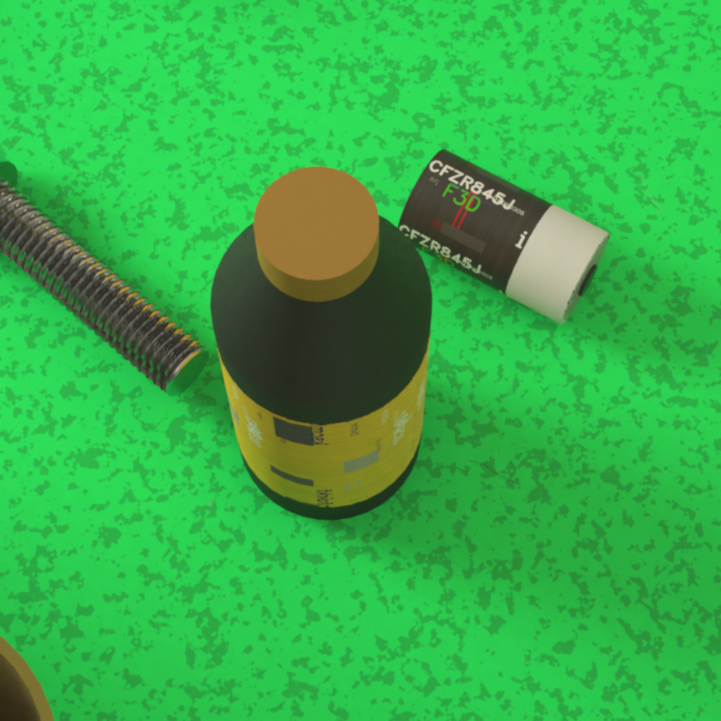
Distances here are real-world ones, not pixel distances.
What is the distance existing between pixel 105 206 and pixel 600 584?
207 mm

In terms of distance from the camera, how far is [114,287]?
558 millimetres

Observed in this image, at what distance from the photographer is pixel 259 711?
53.1cm

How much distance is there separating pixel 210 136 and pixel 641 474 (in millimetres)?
186

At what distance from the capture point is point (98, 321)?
0.56 meters

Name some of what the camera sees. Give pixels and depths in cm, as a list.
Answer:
- bottle (324, 345): 43.9 cm

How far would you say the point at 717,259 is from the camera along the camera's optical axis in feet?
1.92

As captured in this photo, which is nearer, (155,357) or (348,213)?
(348,213)

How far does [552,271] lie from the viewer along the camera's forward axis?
55.0 cm

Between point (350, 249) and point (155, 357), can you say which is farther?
point (155, 357)

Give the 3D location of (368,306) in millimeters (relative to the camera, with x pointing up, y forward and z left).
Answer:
(13, 437, -2)

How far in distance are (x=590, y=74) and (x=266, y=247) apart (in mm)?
231

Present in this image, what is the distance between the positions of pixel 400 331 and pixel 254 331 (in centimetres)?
3.7

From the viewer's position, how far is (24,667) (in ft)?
1.41

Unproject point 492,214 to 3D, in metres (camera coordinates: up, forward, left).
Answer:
(0.046, 0.555, -0.042)

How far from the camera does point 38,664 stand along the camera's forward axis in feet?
1.76

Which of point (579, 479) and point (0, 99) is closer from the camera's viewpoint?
point (579, 479)

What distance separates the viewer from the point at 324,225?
418 mm
